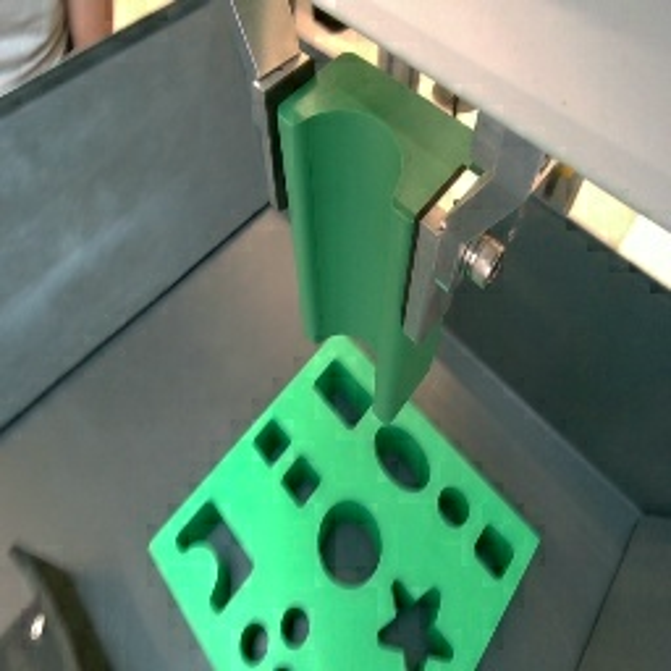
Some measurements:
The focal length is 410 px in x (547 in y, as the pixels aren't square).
1. what's the real distance the point at <127, 488> to the point at <22, 140>
Give it in cm.
30.1 cm
2. How far does the point at <121, 64> lie from the point of view of this shot, in cm?
46.8 cm
3. How far is the point at <457, 45> from me, looking through this camera, in cm?
7.5 cm
4. Estimate depth: the point at <24, 182>. Give it in cm.
43.8 cm
5. please estimate depth for the point at <22, 140>
Give it in cm.
43.3 cm
6. How far is the point at <127, 488> from me, looking through this camera, in cm?
40.4 cm
7. The point at <121, 64> is how far from the point at <305, 300>, in cm?
42.5 cm
8. how far away is the point at <404, 462> from the camera in this shot
Give it in cm.
40.4 cm
